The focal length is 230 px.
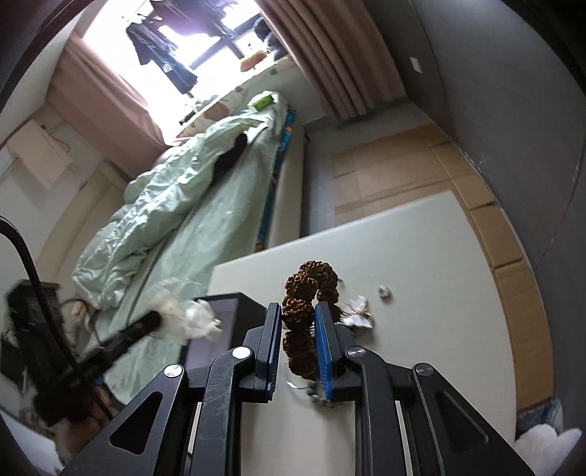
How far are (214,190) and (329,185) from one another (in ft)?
2.076

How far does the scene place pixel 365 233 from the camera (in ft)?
0.959

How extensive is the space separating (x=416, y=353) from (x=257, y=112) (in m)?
1.320

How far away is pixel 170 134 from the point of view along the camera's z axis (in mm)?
1596

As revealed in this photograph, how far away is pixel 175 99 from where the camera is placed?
1.858 m

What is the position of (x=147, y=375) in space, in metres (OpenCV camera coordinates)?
(-0.331, 0.276, 0.365)

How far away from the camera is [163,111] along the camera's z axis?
1604 mm

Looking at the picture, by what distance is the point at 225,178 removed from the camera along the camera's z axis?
0.724m

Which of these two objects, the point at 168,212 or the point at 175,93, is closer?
the point at 168,212

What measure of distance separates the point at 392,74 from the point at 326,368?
5.430 ft

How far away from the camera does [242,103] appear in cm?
139.6

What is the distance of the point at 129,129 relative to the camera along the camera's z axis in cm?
137.8

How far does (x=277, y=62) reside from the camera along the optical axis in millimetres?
1127

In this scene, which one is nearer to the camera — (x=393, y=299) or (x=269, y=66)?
(x=393, y=299)

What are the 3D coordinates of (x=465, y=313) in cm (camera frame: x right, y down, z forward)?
(16.5, 6.0, 16.9)

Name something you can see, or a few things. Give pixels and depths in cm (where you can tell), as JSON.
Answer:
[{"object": "box", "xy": [227, 315]}, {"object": "small silver ring", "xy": [384, 291]}, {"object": "pouch", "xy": [183, 319], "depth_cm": 19.6}, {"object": "brown bead bracelet", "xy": [304, 293]}]

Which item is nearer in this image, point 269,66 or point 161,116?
point 269,66

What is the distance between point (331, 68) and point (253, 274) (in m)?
1.386
